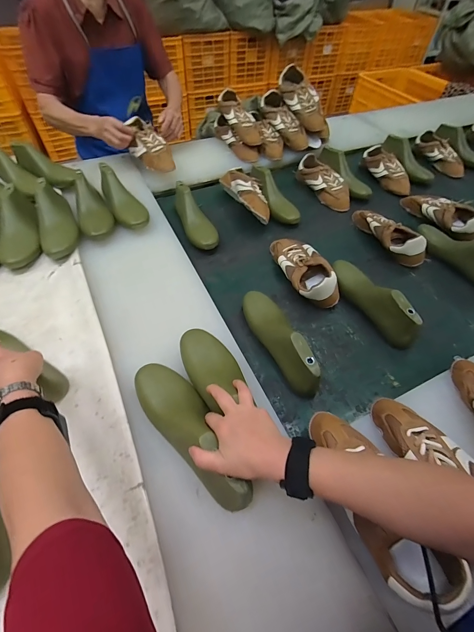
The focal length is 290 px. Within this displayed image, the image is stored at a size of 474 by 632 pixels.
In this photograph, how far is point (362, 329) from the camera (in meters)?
0.661

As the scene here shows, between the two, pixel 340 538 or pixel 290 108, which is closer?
pixel 340 538

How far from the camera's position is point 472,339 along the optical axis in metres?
0.665

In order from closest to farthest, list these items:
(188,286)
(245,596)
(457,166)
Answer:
(245,596) → (188,286) → (457,166)

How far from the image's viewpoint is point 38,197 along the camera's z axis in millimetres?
705

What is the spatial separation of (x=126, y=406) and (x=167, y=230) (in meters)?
0.471

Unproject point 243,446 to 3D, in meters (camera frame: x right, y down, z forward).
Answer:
(0.008, 0.154, 0.343)

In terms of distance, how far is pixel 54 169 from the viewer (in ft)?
2.812

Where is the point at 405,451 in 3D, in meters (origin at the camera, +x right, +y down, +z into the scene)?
(0.247, 0.198, 0.425)

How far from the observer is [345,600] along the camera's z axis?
363 millimetres

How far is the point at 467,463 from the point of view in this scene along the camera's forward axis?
1.356 feet

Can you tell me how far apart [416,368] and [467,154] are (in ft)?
3.481

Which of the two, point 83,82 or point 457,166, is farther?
point 457,166

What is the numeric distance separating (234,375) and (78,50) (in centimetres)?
115.4

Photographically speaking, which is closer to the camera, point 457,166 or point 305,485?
point 305,485

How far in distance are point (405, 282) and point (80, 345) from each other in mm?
802

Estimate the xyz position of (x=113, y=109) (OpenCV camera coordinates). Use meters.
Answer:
(-0.466, -0.779, 1.094)

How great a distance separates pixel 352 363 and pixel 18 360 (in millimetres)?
595

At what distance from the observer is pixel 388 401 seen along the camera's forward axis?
0.494m

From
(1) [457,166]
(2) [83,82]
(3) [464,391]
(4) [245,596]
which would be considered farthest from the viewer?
(1) [457,166]

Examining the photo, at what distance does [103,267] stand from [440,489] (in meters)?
0.690

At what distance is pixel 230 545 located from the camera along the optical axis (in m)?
0.408

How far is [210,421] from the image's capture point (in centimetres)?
39.7
